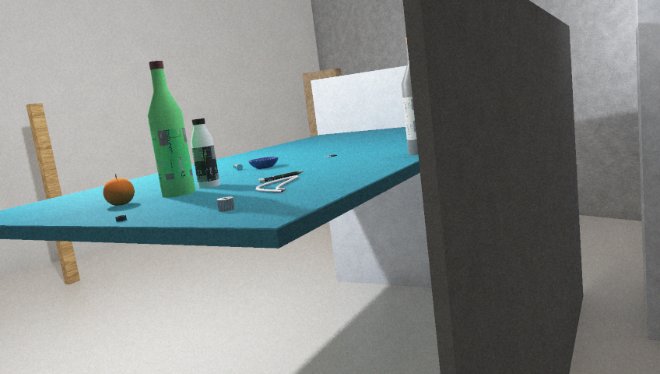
<question>Depth to the bottle located at (204, 156), please. Use feet.</question>
<answer>4.1 ft</answer>
<question>depth from camera for the bowl located at (263, 164)
Use feet.</question>
<answer>4.9 ft</answer>
<question>What's the range from the camera to point (195, 157) in feet?</question>
<answer>4.1 ft</answer>
<question>Distance of point (166, 125) from the lens in feet?</question>
<answer>3.8 ft</answer>
<question>Which is closest to the camera between point (534, 76) and the gear located at (226, 204)?</question>
<answer>The gear located at (226, 204)</answer>
